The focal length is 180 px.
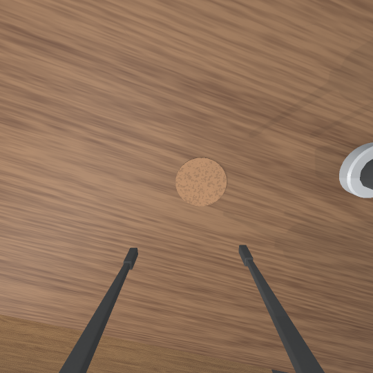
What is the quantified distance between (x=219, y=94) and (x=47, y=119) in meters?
0.264

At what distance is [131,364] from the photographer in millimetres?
1806

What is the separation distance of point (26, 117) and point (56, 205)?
0.149m

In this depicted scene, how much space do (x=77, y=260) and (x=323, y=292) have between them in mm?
528

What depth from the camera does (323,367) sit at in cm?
47.9

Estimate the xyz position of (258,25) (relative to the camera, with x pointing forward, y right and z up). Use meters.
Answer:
(0.241, 0.097, 0.213)

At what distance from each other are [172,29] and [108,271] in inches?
17.17

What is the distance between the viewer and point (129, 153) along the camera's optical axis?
30.4cm

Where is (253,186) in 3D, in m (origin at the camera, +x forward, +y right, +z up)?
(0.316, 0.117, 0.001)

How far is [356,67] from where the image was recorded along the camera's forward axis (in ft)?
0.825

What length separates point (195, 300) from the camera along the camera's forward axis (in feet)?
1.342

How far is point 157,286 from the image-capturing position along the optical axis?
0.398 meters

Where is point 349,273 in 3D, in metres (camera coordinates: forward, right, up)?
(0.373, 0.342, -0.183)

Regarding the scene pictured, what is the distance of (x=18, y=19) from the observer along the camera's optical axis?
25.0 centimetres

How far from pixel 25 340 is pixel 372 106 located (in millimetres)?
2714

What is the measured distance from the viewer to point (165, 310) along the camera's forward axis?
422 millimetres

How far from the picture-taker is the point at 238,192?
320mm
